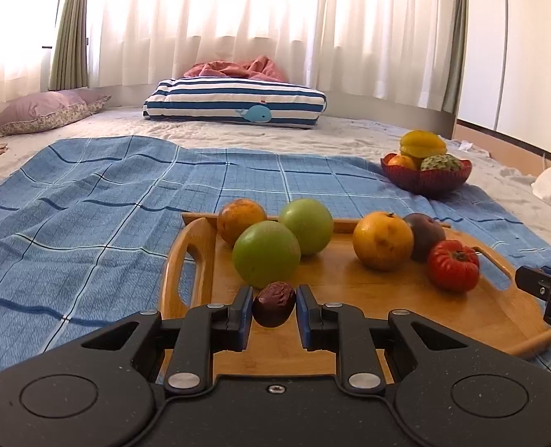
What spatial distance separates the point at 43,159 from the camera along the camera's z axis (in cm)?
46.9

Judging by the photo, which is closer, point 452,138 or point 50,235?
point 50,235

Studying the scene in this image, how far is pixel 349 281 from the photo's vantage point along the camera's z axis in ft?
0.959

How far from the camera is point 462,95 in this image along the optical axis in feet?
4.633

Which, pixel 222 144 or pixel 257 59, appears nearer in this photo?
pixel 222 144

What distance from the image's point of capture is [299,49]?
1.501 meters

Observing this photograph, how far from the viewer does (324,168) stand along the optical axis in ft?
2.097

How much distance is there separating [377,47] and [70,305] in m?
1.836

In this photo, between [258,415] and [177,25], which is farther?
[177,25]

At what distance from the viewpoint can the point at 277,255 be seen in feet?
0.825

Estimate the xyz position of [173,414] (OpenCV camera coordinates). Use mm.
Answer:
(-20, 38, 50)

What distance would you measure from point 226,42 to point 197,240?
5.076 ft

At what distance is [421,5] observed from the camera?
1354 mm

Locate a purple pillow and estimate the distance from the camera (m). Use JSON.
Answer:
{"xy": [43, 112], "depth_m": 0.906}

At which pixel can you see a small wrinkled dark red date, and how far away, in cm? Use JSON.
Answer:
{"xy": [274, 303], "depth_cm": 13.1}

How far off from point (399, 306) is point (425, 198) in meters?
0.411

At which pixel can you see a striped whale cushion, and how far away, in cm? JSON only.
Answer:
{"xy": [234, 102], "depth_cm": 108.2}

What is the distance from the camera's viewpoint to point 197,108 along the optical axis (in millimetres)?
1084

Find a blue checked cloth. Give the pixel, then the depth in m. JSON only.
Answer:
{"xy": [71, 221], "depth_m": 0.330}

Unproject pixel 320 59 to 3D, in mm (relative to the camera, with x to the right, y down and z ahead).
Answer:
(245, -898, 1511)

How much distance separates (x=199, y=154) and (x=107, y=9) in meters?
1.474

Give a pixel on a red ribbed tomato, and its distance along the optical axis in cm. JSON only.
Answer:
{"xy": [453, 265], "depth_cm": 27.0}

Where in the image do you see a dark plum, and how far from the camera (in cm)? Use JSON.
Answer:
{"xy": [426, 234], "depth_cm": 32.6}
